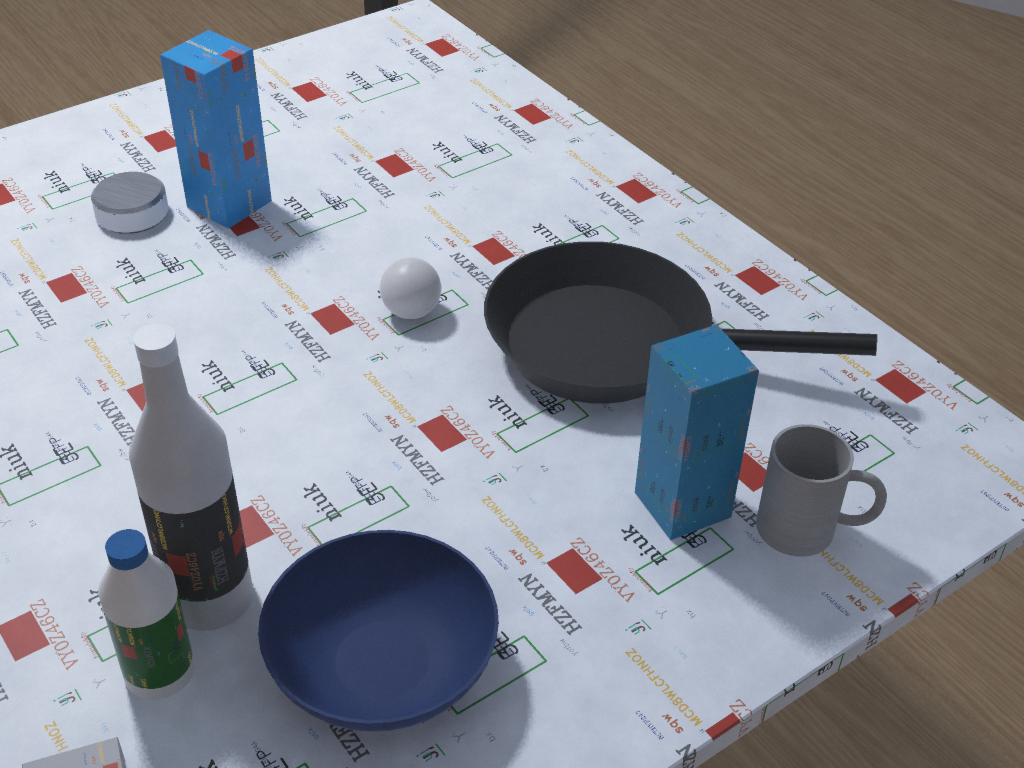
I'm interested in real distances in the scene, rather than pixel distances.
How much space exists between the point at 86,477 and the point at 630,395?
0.538 meters

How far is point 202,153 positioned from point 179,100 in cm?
6.4

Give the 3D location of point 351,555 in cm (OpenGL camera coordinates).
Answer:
(-14.0, -14.9, -117.8)

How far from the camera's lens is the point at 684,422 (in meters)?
1.150

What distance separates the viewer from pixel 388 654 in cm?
114.4

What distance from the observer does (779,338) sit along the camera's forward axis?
1.375m

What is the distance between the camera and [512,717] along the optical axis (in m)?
1.106

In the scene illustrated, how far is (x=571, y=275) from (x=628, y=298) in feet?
0.226

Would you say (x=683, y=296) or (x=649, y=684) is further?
(x=683, y=296)

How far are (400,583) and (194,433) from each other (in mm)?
249

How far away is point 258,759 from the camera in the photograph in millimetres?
1073

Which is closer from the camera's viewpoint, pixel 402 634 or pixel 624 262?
pixel 402 634

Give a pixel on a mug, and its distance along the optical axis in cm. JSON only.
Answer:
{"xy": [805, 503], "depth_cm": 118.9}

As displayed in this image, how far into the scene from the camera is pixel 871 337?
1.350m

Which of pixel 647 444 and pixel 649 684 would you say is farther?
pixel 647 444

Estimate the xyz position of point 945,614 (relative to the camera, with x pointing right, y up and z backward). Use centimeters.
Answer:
(72.9, -38.7, -227.4)

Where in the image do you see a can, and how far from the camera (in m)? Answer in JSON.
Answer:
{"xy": [129, 202], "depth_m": 1.567}

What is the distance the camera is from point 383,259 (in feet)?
5.094

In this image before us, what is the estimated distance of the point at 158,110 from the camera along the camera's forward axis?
178.0 centimetres
